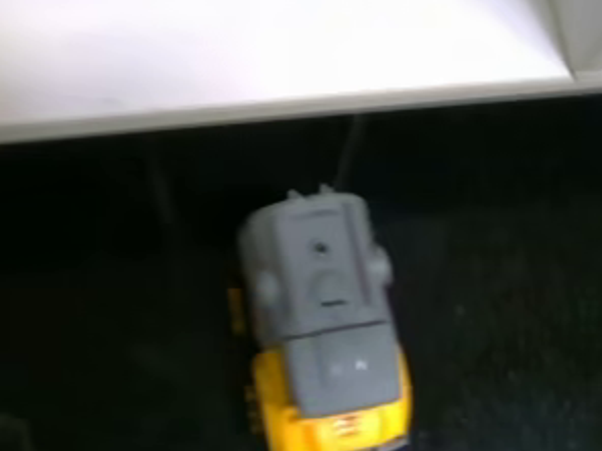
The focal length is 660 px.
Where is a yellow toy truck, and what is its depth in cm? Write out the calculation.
Position in the image: (332, 387)
Edge pixels: (256, 339), (391, 318)
Size in pixels = √((391 − 256)² + (339 − 318)²) = 137 px
Real size ≈ 4.9 cm
Depth = focal length × real size ÷ size in pixels = 660 × 4.9 ÷ 137 = 23.6 cm
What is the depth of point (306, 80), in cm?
23.3
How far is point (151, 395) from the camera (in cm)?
28.3
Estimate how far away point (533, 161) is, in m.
0.34
